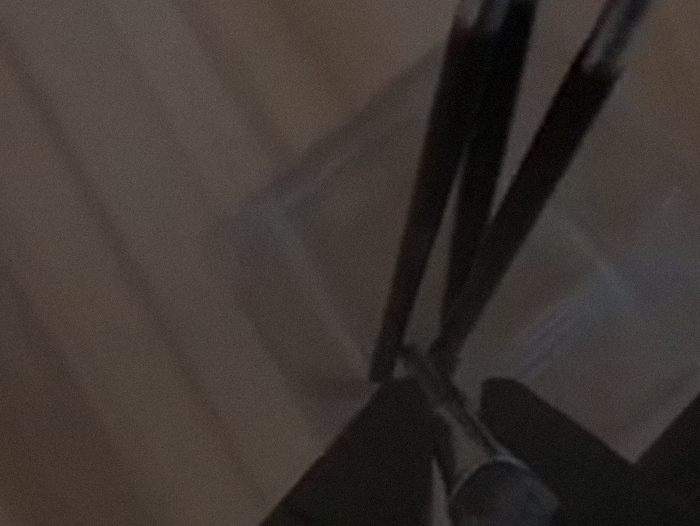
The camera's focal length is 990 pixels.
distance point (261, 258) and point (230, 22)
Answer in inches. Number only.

2

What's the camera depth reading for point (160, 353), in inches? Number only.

9

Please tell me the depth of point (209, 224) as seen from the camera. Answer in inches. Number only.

8

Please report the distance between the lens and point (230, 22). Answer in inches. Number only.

8

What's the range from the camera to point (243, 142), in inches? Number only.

8

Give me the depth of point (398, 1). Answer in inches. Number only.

8

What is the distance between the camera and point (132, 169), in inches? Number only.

8

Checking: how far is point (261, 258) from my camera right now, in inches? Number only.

8

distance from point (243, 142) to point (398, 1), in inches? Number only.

2

